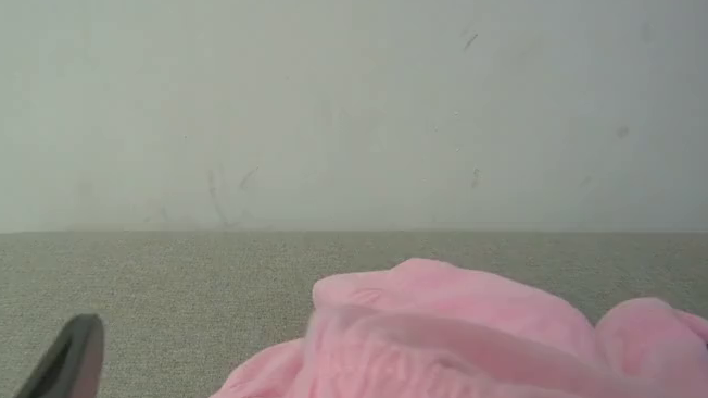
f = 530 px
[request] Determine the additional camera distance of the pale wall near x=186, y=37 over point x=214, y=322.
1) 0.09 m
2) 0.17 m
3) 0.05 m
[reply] 2)
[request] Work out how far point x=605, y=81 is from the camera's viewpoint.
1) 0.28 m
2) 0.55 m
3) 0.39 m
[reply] 2)
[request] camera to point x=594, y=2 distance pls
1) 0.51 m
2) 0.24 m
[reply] 1)
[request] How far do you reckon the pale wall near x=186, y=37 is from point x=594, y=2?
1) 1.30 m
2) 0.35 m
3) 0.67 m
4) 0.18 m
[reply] 2)
